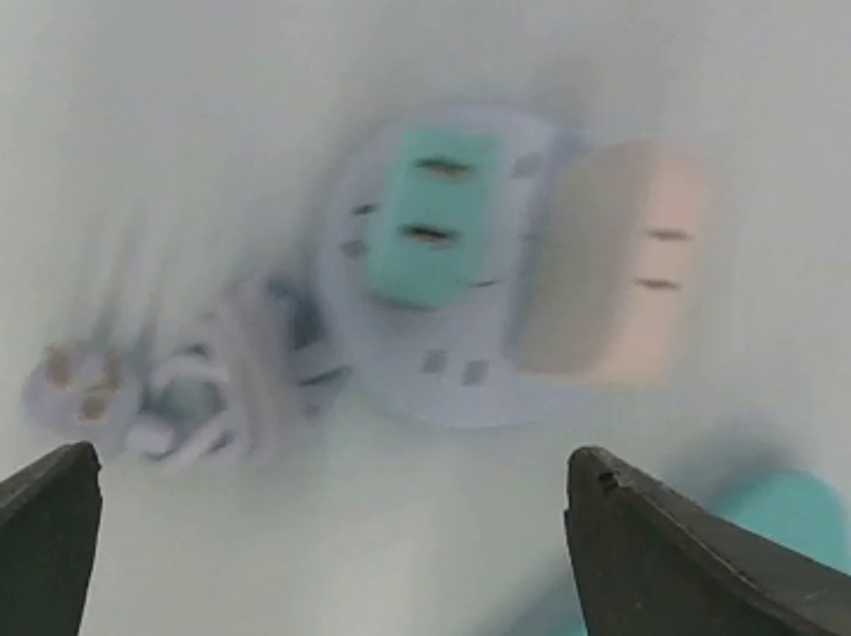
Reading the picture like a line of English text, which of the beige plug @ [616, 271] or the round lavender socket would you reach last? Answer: the beige plug
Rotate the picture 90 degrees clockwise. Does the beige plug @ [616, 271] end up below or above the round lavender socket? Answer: below
